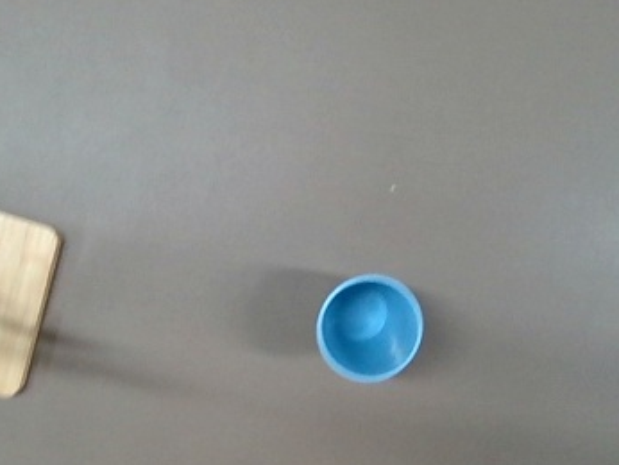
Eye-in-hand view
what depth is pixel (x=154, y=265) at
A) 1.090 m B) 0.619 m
B
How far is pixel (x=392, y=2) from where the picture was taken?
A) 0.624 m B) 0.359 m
A
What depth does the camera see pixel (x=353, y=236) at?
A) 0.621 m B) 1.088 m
A
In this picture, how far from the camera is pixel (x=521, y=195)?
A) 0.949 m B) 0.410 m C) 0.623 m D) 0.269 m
C
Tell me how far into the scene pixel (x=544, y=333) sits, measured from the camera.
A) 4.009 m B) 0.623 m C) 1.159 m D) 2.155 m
B
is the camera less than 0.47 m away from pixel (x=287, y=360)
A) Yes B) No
B
